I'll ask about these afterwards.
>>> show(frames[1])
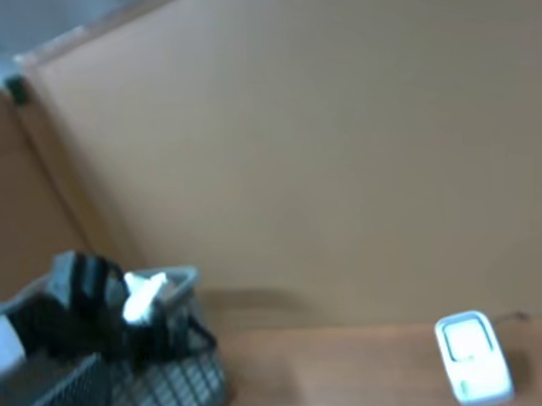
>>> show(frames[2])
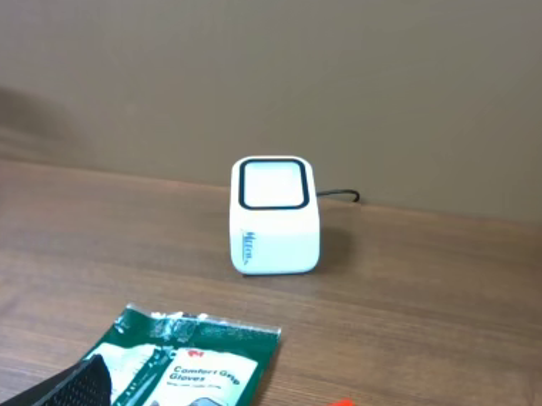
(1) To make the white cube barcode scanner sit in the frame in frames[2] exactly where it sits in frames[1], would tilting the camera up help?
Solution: yes
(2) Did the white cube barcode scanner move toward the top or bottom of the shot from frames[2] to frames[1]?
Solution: bottom
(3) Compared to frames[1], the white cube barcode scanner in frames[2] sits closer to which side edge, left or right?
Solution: left
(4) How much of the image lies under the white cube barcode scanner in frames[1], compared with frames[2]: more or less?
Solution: less
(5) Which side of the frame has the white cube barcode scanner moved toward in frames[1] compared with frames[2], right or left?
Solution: right
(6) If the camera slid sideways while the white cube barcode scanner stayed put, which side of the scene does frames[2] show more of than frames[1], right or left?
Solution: right
